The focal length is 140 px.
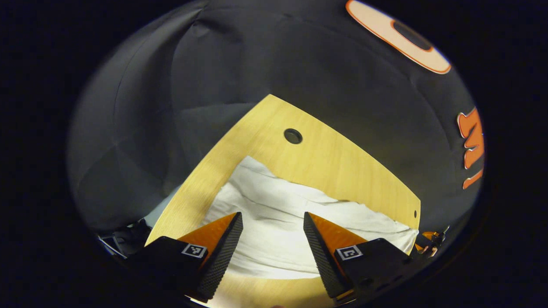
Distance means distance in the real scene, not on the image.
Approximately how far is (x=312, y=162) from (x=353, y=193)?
173 mm

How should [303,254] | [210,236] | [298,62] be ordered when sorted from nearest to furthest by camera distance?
[210,236], [303,254], [298,62]

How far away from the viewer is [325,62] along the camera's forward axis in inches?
10.75

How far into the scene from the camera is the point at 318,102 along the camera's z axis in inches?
16.44

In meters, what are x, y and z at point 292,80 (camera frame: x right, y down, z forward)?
(0.057, -0.264, 0.382)

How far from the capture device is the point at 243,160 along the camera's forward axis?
303mm

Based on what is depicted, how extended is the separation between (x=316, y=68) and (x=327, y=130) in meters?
0.262

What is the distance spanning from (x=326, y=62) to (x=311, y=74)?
0.220 ft

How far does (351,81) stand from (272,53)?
237mm

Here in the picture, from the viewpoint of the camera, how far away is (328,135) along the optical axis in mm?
470

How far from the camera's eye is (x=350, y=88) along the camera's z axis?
311 millimetres

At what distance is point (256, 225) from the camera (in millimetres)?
231

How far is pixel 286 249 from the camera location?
0.217 meters

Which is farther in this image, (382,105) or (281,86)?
(281,86)

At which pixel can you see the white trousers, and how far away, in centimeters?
[279, 219], 25.2 centimeters

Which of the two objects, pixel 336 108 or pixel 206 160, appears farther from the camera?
pixel 336 108

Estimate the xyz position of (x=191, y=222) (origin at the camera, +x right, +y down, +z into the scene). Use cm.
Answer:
(-15.5, 14.5, 19.8)

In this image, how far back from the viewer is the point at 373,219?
12.56 inches
